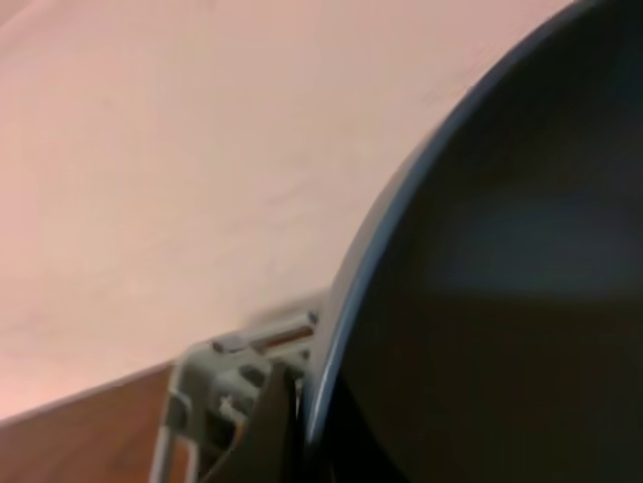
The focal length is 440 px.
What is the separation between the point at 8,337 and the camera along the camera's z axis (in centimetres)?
47.7

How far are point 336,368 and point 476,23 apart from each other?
280 millimetres

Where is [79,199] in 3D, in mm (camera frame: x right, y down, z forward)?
(-204, -36, 352)

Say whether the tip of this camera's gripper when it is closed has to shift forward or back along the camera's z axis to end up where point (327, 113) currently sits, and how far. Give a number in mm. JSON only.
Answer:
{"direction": "forward", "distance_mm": 223}

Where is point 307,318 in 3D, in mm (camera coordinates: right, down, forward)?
(-12, 61, 346)

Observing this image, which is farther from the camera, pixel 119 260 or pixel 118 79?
pixel 119 260

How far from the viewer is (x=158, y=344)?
503mm

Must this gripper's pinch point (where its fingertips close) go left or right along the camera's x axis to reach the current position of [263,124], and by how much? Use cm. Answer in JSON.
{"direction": "left", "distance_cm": 3.6}

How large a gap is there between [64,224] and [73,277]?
0.07 m

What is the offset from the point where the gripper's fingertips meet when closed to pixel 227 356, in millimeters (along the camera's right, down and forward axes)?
(-77, 67, 286)

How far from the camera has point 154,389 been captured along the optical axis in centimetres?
51.5

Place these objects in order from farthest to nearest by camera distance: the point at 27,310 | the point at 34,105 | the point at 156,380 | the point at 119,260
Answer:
the point at 156,380 > the point at 27,310 > the point at 119,260 > the point at 34,105

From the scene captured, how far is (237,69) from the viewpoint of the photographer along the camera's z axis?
29.1 centimetres

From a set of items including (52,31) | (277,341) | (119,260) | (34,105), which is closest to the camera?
(52,31)

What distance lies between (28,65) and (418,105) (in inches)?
10.66

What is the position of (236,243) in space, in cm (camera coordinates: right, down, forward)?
(-7.9, 0.2, 39.8)

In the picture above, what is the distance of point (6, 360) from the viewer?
509mm

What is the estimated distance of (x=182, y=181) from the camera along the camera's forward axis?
34.8 cm

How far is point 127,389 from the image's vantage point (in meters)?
0.54

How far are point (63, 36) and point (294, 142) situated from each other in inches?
6.66

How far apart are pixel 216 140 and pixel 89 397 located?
1.438ft

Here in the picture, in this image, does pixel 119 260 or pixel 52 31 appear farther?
pixel 119 260

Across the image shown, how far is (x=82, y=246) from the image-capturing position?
1.272ft

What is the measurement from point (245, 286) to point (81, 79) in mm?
238

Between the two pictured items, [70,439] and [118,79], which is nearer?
[118,79]

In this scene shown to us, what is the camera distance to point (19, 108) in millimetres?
295

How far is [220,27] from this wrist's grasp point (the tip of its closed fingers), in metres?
0.25
